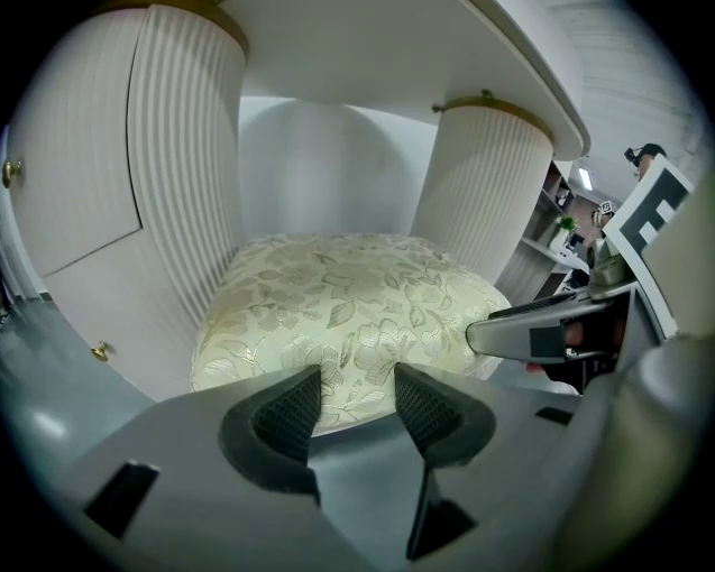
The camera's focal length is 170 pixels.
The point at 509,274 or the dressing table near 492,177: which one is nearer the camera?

the dressing table near 492,177

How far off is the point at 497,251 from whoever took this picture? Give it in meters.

0.30m

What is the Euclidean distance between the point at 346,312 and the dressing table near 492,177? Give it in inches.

14in

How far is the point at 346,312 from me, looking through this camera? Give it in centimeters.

11cm

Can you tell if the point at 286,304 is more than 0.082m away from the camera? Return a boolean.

true

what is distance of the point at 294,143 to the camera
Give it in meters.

0.42m

